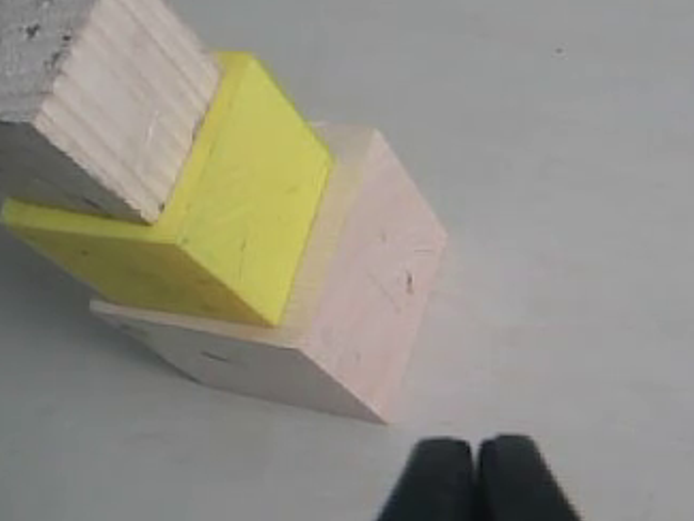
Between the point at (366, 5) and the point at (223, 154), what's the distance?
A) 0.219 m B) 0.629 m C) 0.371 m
A) 0.219 m
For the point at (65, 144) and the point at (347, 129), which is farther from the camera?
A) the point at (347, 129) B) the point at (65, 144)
A) the point at (347, 129)
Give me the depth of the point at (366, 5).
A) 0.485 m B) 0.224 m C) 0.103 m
A) 0.485 m
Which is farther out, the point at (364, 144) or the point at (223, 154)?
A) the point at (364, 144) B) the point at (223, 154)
A) the point at (364, 144)
